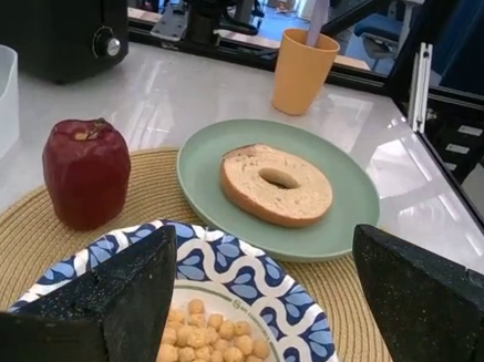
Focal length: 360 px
What is the two-direction offset between the gripper axis and the cereal bowl at 242,298? Reply in plain English.
It needs 0.005 m to the left and 0.104 m down.
What's the camera's distance to the cereal bowl at 242,298? Reply in plain English.
Roughly 0.244 m.
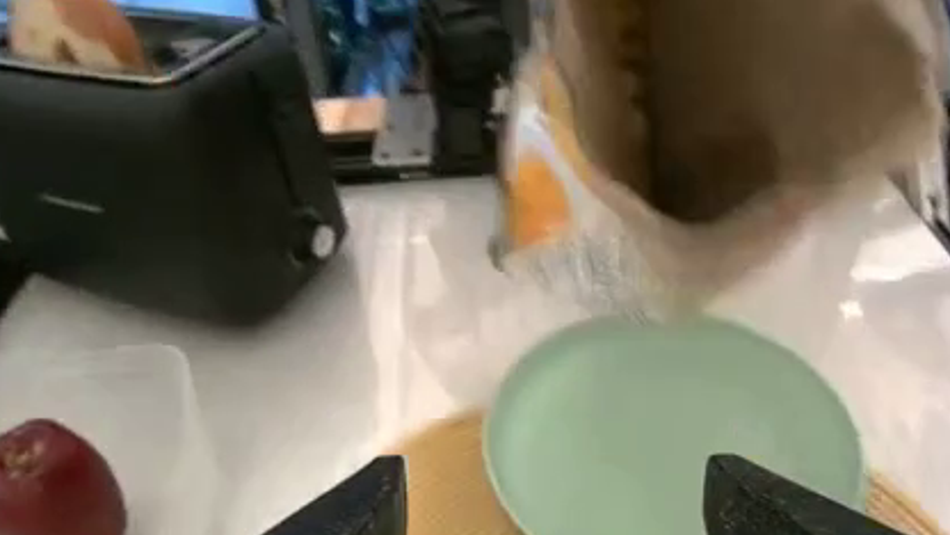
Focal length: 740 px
What is the two-direction offset between the gripper axis and the box at 734,104? Reply in plain English.
It needs 0.025 m to the right and 0.054 m up.
What's the camera's distance to the box at 734,104? Reply in plain English.
Roughly 0.106 m.
